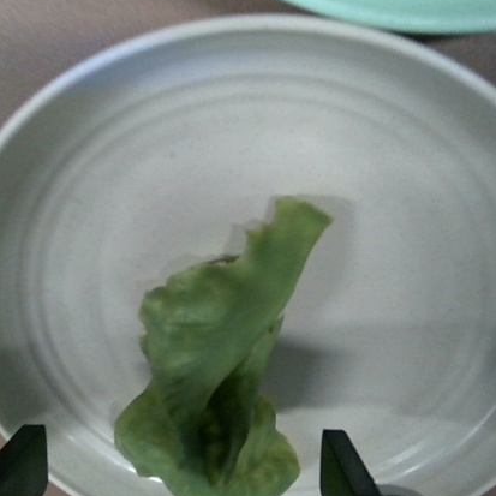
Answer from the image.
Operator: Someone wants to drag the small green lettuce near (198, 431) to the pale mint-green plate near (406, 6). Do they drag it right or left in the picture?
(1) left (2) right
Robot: (2) right
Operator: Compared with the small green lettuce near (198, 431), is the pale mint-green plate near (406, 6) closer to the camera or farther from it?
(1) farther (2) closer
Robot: (2) closer
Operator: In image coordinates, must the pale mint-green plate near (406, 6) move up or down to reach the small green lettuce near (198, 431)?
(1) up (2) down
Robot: (2) down
